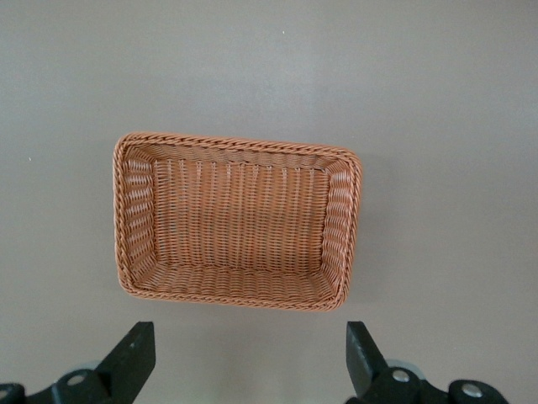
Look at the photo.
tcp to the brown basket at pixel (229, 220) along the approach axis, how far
Roughly 35.4 cm.
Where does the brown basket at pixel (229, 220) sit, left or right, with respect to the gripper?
Left, that's it.
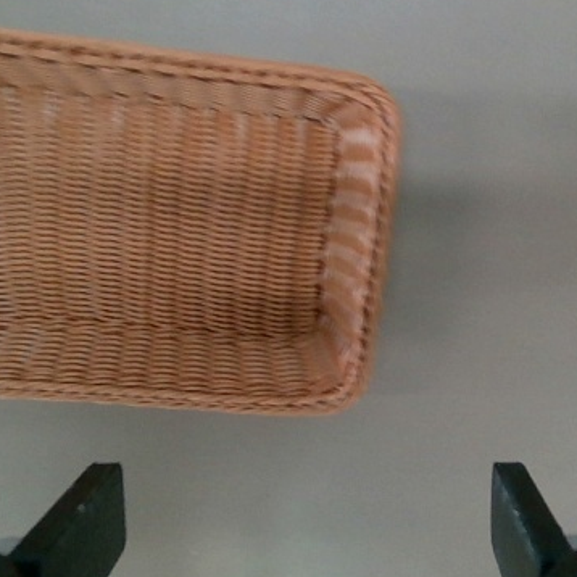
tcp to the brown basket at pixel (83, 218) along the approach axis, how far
Roughly 29.3 cm.
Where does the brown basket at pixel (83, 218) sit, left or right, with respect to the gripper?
Left, that's it.
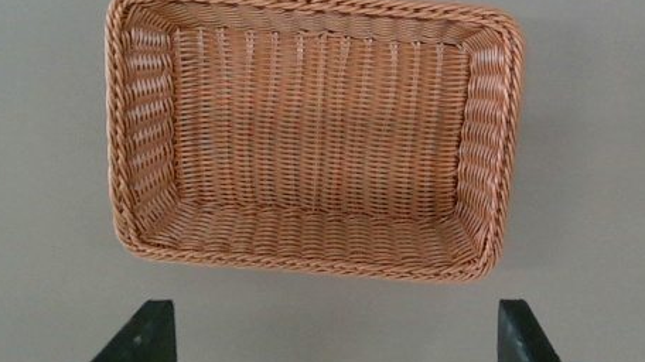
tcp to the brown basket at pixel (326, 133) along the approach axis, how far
Roughly 35.4 cm.
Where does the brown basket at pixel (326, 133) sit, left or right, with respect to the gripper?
Left, that's it.
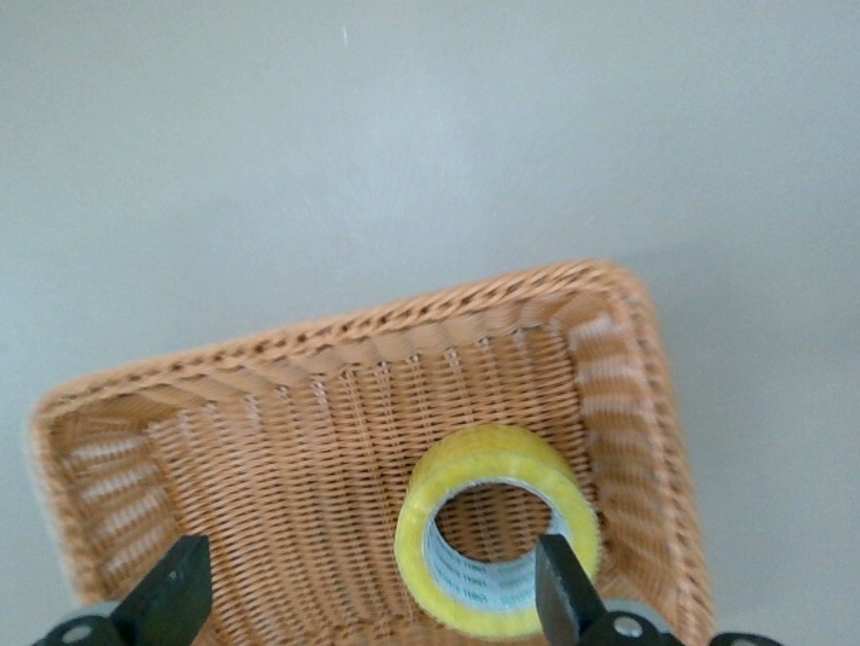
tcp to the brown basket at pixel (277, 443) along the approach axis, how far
Roughly 18.5 cm.
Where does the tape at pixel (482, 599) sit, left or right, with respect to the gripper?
Right, that's it.
